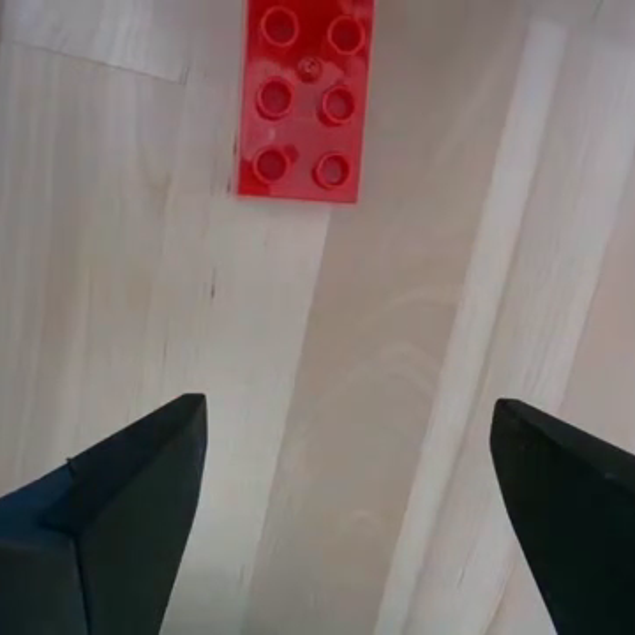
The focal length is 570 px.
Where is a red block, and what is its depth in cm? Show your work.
Position in the image: (304, 97)
Endpoints: (242, 94), (365, 103)
Size in the image = √((365 - 242)² + (103 - 94)²) = 123 px
Physical size ≈ 3.1 cm
Distance from the camera = focal length · physical size / size in the image = 570 · 3.1 / 123 = 14.4 cm
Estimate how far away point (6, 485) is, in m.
0.168
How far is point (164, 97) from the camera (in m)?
0.155
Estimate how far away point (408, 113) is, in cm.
16.6
